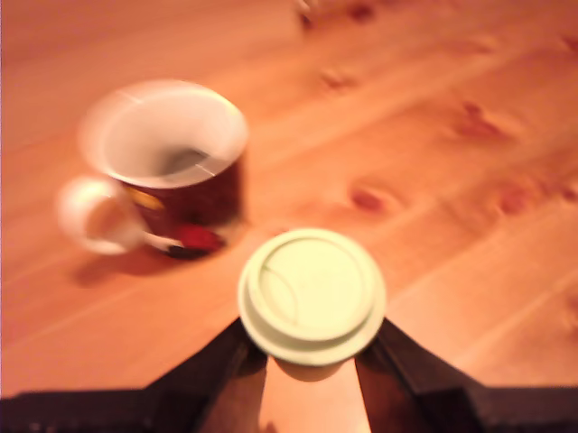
1. I'd like the distance from the camera to the pale olive-green plastic coffee capsule seen at (x=312, y=293). [inches] Digits only.
3.6
2. How far from the camera would you say the point at (x=527, y=210) is? [inches] Digits only.
11.6
3. What depth would a depth sensor at the camera report for the point at (x=178, y=121)? [inches] Digits only.
10.2
